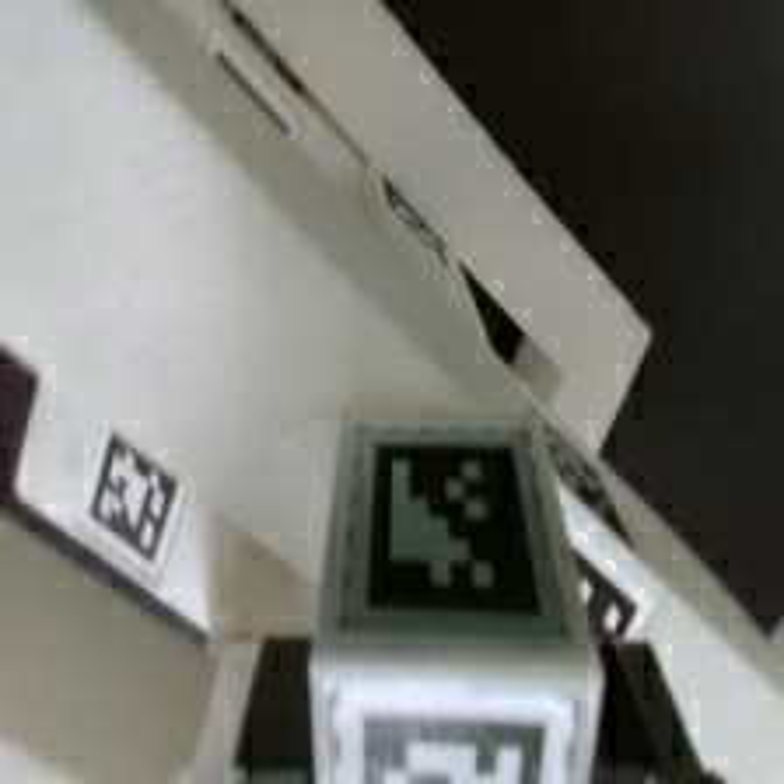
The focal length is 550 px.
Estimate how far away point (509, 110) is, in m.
0.179
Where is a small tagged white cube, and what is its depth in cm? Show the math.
Pixel: (453, 645)
Edge pixels: (323, 602), (579, 602)
Size in the image = 579 - 323 = 256 px
True size ≈ 3.0 cm
Depth = focal length · true size / size in the image = 550 · 3.0 / 256 = 6.4 cm
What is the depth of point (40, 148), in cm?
7.7
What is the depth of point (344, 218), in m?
0.100
